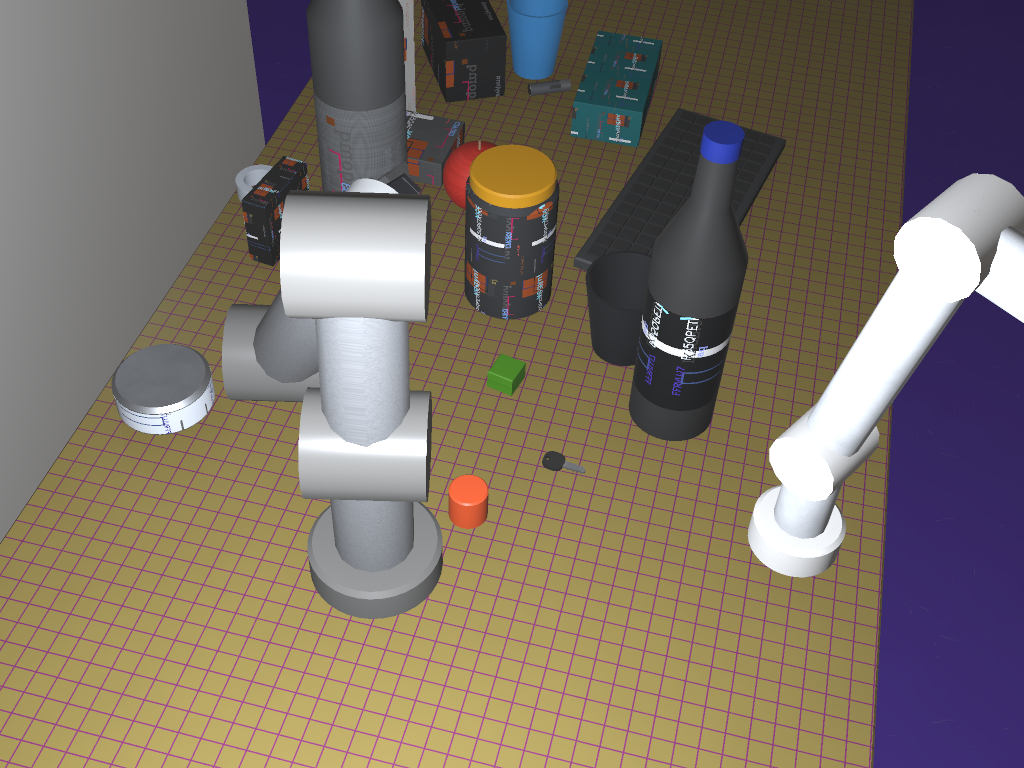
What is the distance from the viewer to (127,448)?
106.5 centimetres

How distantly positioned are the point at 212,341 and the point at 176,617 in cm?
30.2

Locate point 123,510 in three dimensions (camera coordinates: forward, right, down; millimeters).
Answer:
(1019, -321, 104)

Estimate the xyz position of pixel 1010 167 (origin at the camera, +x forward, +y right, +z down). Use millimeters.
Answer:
(2435, 983, -427)

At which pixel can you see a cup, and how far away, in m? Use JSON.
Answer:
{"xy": [535, 35], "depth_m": 1.429}

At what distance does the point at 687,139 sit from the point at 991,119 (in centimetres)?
143.8

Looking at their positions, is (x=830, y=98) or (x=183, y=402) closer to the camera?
(x=183, y=402)

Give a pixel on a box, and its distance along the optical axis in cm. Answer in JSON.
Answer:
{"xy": [464, 48], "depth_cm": 139.4}

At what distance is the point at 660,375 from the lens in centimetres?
104.2

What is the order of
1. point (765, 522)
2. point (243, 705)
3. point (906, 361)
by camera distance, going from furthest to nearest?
point (765, 522), point (243, 705), point (906, 361)

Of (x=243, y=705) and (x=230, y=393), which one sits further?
(x=230, y=393)

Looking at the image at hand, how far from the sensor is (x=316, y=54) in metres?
1.129

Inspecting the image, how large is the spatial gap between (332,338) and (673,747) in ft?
1.266

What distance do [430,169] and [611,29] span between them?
394 mm

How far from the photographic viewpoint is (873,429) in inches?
36.42

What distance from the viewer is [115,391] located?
1065 millimetres

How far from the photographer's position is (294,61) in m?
2.599

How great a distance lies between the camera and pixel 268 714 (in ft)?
2.947

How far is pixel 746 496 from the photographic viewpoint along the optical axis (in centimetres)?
105.4
